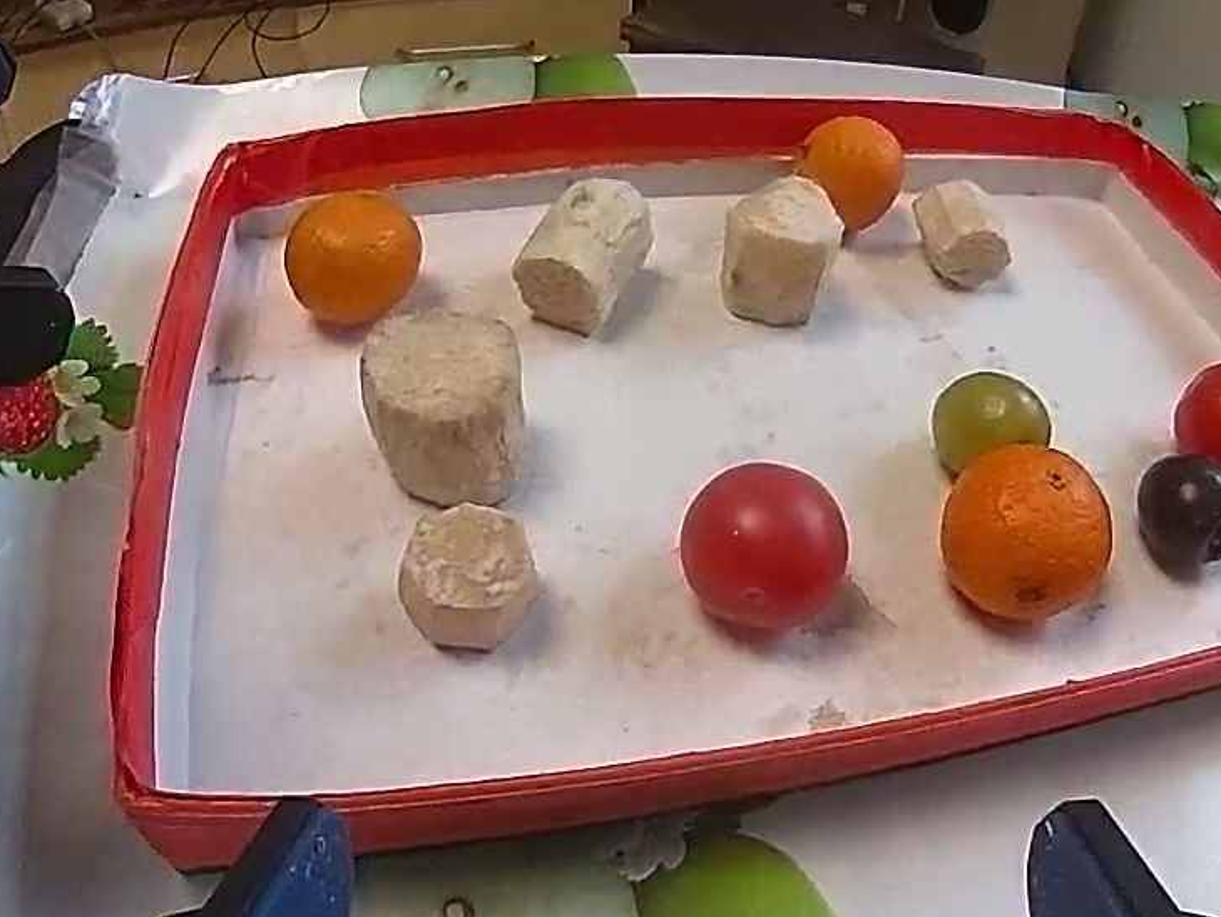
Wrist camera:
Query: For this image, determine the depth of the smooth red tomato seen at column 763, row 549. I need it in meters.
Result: 0.187 m
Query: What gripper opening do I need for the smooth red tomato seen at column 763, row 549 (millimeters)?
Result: 31 mm
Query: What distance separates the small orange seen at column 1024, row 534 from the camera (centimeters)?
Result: 19.3 cm
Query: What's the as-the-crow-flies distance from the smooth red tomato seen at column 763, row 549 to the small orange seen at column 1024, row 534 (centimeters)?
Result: 5.2 cm
